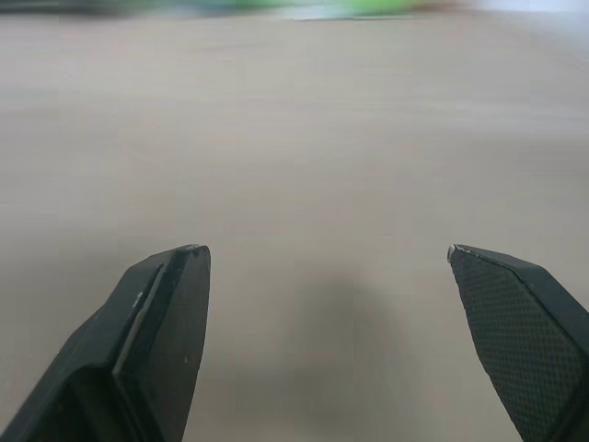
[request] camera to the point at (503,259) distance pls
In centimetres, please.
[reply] 8.2 centimetres.
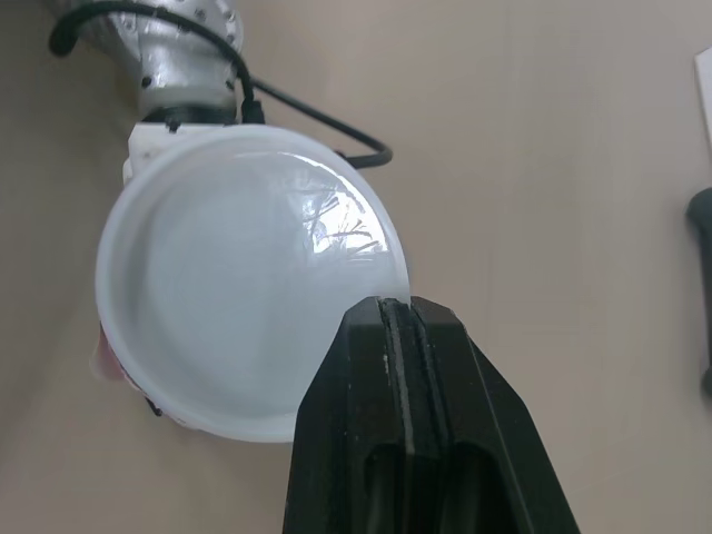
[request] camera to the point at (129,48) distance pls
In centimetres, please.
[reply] 20.4 centimetres.
